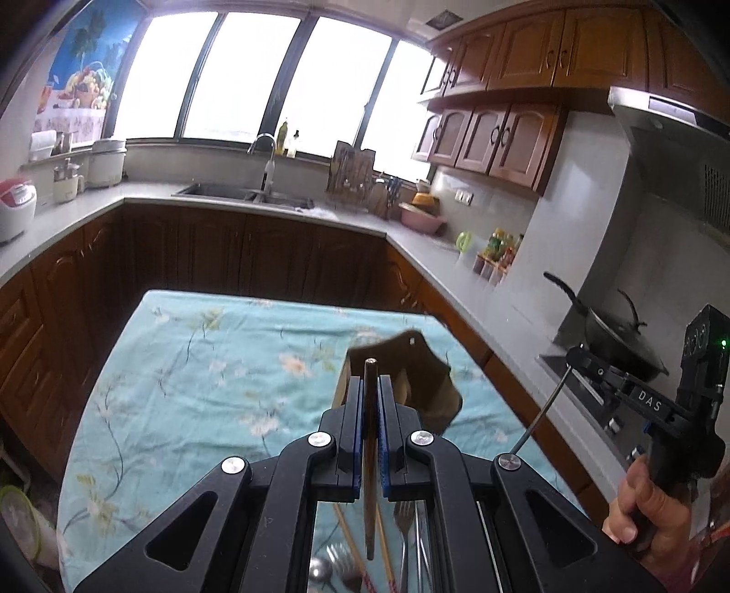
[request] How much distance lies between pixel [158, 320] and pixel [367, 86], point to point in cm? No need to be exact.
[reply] 191 centimetres
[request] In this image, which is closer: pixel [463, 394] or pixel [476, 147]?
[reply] pixel [463, 394]
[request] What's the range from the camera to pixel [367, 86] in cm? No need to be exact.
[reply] 147 centimetres
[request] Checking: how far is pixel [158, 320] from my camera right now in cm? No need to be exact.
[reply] 46 centimetres
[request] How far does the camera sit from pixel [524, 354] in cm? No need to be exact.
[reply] 73 centimetres
